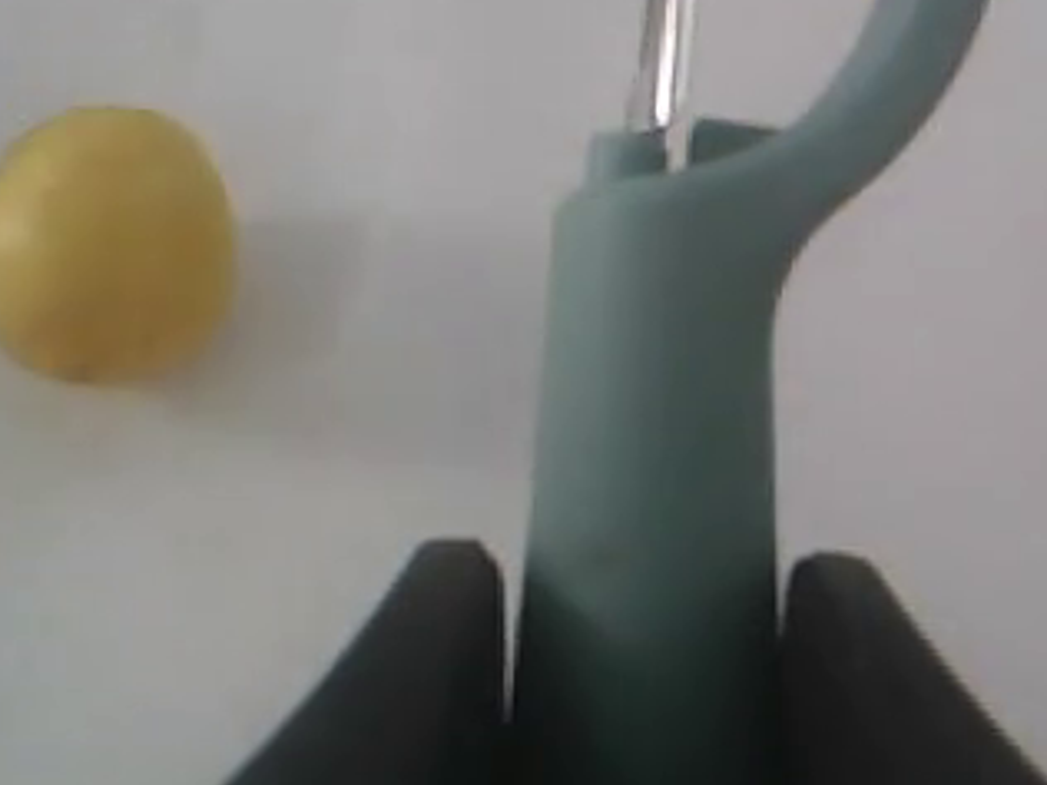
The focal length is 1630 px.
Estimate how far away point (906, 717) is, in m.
0.091
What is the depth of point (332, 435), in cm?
38.9
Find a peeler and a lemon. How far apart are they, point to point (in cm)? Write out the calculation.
Peeler: pixel (657, 521), depth: about 10.9 cm
Lemon: pixel (101, 243), depth: about 34.0 cm
Difference across the image: about 11.5 cm
Depth difference = 34.0 - 10.9 = 23.1 cm
Distance = sqrt(difference across the image^2 + depth difference^2) = sqrt(11.5^2 + 23.1^2) = 25.8 cm
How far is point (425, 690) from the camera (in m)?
0.094
